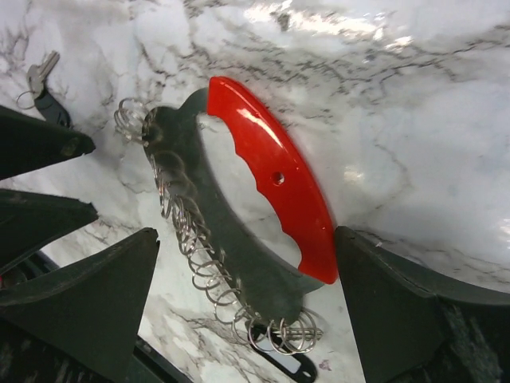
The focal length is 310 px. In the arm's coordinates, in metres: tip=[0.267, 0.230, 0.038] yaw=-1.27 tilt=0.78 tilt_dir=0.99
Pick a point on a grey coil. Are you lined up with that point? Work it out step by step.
Grey coil: pixel (179, 207)
Where the gripper would land, going straight down: (271, 217)
Gap right in the image: about -0.067 m
Gap up in the image: about -0.006 m (measured in the arm's xy plane; from this camera angle, the point appears above the landing spot)
Image right, in the arm's axes = (cos(yaw), sin(yaw)) = (cos(-1.27), sin(-1.27)) = (0.296, -0.955)
Image up, in the arm's axes = (-sin(yaw), cos(yaw)) = (0.955, 0.296)
Move = gap right * image right + gap up * image up = -0.067 * (0.296, -0.955) + (-0.006) * (0.955, 0.296) = (-0.026, 0.062) m
New position = tip + move = (0.267, 0.230) + (-0.026, 0.062) = (0.241, 0.292) m
Length of the move = sqrt((-0.026)^2 + 0.062^2) = 0.067 m
Lined up (within 0.02 m)? 0.067 >= 0.02, so no
